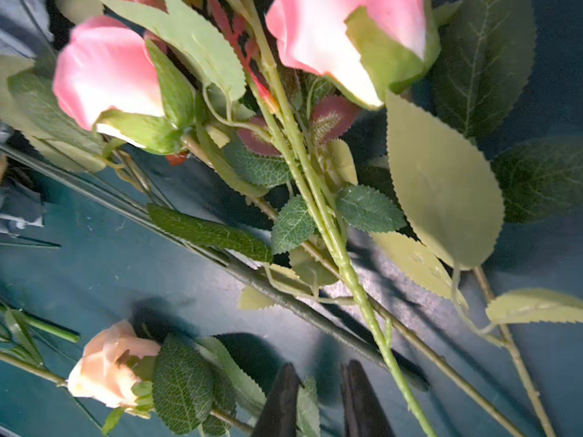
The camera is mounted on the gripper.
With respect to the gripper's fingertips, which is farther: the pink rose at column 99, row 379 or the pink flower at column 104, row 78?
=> pink rose
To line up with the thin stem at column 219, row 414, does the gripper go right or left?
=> left
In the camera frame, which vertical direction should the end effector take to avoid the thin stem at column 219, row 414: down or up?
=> up
